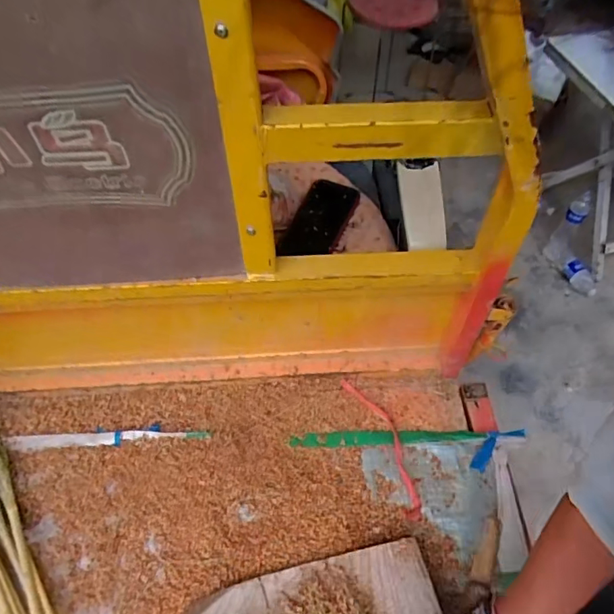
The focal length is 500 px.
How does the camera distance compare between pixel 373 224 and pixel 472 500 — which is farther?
pixel 373 224

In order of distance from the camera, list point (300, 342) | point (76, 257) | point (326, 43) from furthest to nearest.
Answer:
point (326, 43)
point (300, 342)
point (76, 257)

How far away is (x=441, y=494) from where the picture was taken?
68.2 cm

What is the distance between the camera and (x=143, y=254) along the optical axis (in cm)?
56.2

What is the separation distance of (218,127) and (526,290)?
1.37 meters

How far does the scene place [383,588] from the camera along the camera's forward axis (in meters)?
0.58

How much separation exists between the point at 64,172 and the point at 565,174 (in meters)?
1.65

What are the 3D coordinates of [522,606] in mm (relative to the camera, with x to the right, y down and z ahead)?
(208, 290, 456)

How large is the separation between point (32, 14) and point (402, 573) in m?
0.65

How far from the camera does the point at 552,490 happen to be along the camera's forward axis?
3.929 feet

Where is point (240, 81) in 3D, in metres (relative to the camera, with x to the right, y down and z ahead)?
(-0.051, -0.178, 0.414)

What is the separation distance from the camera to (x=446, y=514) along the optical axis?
26.06 inches

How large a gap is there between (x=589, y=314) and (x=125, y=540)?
1426 mm

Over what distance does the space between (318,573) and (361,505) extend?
113 millimetres

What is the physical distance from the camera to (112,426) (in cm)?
76.0

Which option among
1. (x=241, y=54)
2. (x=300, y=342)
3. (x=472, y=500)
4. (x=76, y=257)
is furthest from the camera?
(x=300, y=342)

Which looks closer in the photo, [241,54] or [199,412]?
[241,54]

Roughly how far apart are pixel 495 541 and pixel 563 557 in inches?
4.15

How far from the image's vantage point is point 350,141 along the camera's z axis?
1.504 feet

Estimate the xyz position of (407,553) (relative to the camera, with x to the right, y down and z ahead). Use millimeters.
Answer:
(127, 309, 603)

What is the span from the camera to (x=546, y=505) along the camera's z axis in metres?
1.18

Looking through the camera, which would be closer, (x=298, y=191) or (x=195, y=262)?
(x=195, y=262)

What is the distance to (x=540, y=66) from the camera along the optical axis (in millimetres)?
2118
